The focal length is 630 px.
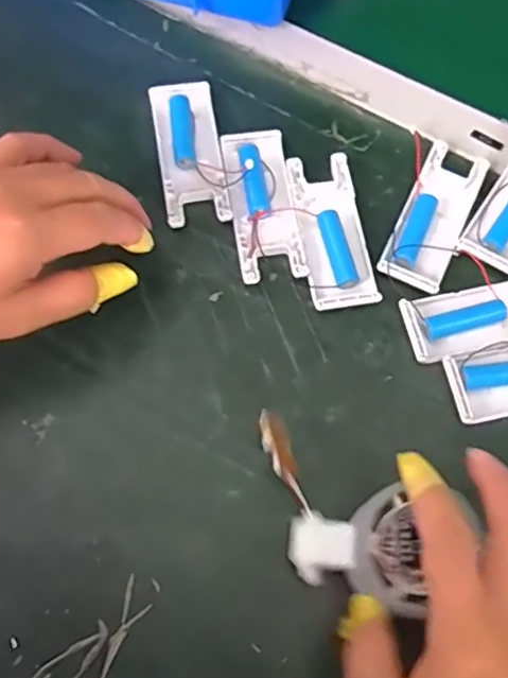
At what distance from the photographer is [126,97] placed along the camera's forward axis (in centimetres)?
42.5

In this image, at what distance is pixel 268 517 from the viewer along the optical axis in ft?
1.10

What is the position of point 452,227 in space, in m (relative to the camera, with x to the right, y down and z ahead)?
(0.127, -0.071, 0.392)

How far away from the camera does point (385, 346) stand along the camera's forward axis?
14.59 inches

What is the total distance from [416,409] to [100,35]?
0.33 meters

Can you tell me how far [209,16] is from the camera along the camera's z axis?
0.43m

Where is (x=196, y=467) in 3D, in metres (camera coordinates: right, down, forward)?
(-0.030, 0.068, 0.344)

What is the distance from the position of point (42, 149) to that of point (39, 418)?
143 millimetres

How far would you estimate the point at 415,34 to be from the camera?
0.74 m

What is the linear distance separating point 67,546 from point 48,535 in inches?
0.45

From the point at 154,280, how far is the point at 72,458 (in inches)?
4.29

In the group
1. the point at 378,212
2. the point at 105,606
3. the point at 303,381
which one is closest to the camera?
the point at 105,606

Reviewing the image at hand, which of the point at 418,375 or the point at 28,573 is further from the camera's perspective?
the point at 418,375

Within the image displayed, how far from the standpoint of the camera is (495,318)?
0.36m

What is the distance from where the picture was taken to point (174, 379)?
357 mm

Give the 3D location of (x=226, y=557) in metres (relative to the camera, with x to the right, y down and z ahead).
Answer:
(-0.014, 0.111, 0.329)

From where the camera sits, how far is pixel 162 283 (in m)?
0.38

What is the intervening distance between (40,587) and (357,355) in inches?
8.00

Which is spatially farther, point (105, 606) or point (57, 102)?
point (57, 102)

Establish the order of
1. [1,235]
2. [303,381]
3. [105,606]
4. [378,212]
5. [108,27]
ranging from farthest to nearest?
[108,27], [378,212], [303,381], [105,606], [1,235]

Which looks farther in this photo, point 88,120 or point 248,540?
point 88,120

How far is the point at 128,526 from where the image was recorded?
1.094 ft

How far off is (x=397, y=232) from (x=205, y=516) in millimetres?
200
